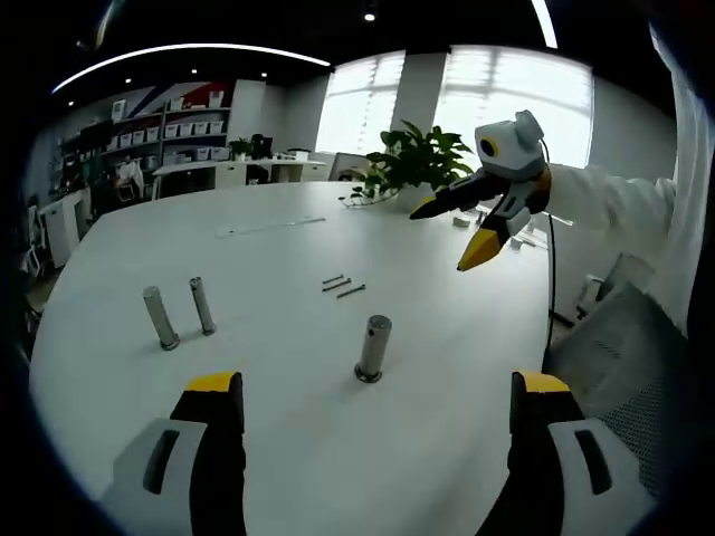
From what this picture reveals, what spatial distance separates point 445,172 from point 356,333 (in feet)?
2.55

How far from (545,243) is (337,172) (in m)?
1.76

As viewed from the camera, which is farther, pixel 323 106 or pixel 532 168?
pixel 323 106

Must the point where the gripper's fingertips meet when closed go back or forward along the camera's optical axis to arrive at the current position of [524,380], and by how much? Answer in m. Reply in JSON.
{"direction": "back", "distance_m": 0.030}

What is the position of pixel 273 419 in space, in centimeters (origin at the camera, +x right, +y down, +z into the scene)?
(-7.8, 11.5, 14.8)

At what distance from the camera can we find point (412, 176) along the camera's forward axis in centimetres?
78.2

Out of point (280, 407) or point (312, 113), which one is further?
point (312, 113)

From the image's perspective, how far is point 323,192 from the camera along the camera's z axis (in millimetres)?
952

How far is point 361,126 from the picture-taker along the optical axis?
10.219 feet

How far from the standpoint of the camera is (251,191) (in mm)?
829

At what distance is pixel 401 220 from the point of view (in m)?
0.74

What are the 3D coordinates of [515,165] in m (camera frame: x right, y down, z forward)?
(0.153, -0.115, 0.201)

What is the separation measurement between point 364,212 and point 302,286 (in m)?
0.48

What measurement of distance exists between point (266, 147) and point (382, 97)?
1.93m

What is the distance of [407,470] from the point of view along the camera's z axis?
0.13 meters

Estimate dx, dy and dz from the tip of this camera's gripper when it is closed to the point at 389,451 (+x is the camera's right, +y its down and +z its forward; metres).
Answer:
(0.009, 0.078, 0.027)

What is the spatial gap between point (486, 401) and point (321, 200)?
799mm

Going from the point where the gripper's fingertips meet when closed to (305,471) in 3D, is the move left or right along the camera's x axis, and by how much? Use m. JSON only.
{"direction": "left", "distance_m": 0.050}

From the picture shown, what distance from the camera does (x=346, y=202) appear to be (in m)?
0.83

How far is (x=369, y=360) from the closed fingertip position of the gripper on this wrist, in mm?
79

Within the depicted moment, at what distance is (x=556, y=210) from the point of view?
9.19 inches

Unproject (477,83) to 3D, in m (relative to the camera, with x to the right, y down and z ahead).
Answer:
(1.170, -2.122, 1.798)

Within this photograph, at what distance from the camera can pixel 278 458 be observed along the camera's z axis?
12.0 cm

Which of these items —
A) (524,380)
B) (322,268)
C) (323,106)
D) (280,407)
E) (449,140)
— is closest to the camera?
(524,380)

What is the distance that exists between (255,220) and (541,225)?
2356mm

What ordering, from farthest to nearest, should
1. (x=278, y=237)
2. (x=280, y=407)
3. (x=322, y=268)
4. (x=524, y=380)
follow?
(x=278, y=237)
(x=322, y=268)
(x=280, y=407)
(x=524, y=380)
